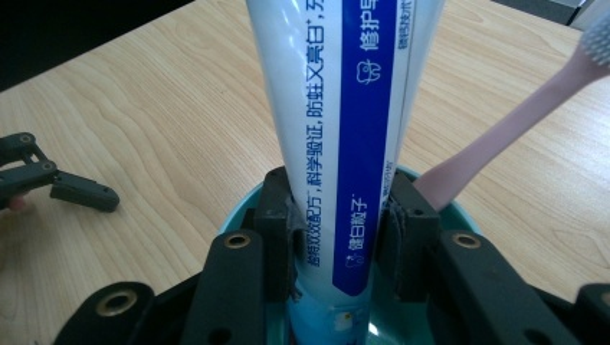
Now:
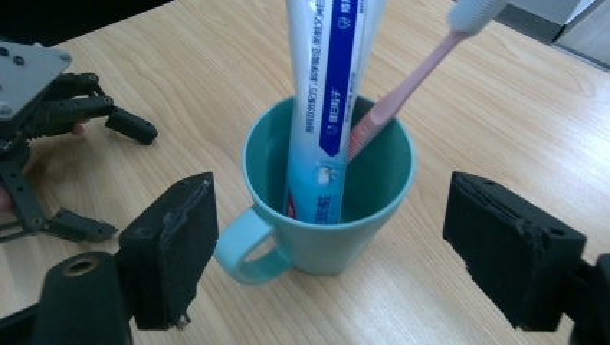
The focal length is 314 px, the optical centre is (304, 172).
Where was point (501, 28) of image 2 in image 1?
[540, 22]
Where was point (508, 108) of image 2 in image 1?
[570, 128]
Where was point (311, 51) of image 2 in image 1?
[305, 131]
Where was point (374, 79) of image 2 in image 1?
hidden
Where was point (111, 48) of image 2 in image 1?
[72, 86]
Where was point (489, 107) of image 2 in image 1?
[544, 128]
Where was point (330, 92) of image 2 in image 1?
[348, 203]
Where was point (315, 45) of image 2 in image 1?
[312, 120]
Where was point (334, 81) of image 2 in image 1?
[355, 181]
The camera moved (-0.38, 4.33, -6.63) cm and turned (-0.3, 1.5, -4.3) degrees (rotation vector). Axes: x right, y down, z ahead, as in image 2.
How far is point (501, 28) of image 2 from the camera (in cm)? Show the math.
In image 1: (540, 22)
Lens distortion: small
Without the rotation = (540, 22) rotated by (0.3, -1.5, 4.3) degrees = (538, 40)
Shift in x = 538 - 501 = 37 px
Pixels from centre = 538 - 304 = 234 px
Depth = (focal length × move right - pixels from centre × move ahead) / shift = (314 × (-0.38) - 234 × (-6.63)) / 37 = (-119.32 - (-1551.42)) / 37 = 1432.1 / 37 = 38.7 cm
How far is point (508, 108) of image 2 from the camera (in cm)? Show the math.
In image 1: (570, 128)
Lens distortion: small
Without the rotation = (570, 128) rotated by (0.3, -1.5, 4.3) degrees = (559, 147)
Shift in x = 559 - 508 = 51 px
Pixels from centre = 559 - 304 = 255 px
Depth = (focal length × move right - pixels from centre × move ahead) / shift = (314 × (-0.38) - 255 × (-6.63)) / 51 = (-119.32 - (-1690.65)) / 51 = 1571.33 / 51 = 30.8 cm
